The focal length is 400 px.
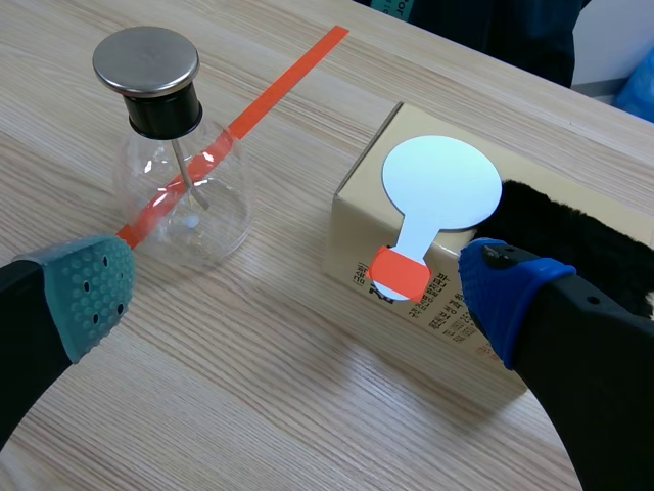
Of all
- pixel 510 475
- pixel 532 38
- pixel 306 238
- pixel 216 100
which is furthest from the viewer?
pixel 532 38

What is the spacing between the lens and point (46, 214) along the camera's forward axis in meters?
0.33

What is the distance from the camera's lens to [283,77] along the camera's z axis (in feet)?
1.41

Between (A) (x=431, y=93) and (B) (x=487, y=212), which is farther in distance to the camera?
(A) (x=431, y=93)

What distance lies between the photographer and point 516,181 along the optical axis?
237 millimetres

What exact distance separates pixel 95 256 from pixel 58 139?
1.159 feet

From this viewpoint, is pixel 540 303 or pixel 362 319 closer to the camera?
pixel 540 303

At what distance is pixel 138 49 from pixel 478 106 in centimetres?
34.4

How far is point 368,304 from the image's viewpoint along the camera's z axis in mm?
306

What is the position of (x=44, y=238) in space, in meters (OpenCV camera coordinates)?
(-0.230, -0.004, 0.315)

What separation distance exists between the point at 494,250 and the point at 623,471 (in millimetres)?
51

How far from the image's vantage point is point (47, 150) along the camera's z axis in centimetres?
35.9

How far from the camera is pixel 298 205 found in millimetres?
347

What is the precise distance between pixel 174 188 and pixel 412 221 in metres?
0.14

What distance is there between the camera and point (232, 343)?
28.5 centimetres

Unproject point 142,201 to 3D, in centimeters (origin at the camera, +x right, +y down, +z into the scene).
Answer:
(-12.0, -2.7, 25.1)

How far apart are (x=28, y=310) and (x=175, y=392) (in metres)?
0.21

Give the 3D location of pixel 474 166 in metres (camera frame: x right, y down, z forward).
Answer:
(0.085, -0.046, 0.240)

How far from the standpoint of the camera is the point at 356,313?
0.30 meters

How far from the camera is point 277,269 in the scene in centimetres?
31.6

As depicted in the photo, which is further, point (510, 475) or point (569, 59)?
point (569, 59)

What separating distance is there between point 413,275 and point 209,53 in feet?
1.22

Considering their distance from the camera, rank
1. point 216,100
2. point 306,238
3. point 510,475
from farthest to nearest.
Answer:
point 216,100
point 306,238
point 510,475
